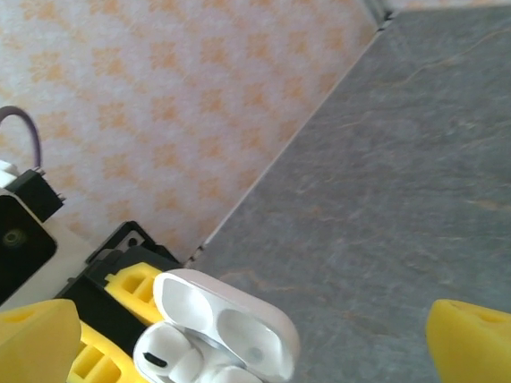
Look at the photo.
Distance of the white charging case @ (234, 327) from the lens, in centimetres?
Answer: 11.3 cm
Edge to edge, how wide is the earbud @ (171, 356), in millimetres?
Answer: 20 mm
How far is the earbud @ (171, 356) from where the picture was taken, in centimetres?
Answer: 11.6 cm
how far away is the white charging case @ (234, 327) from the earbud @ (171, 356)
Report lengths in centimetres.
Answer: 2.4 cm
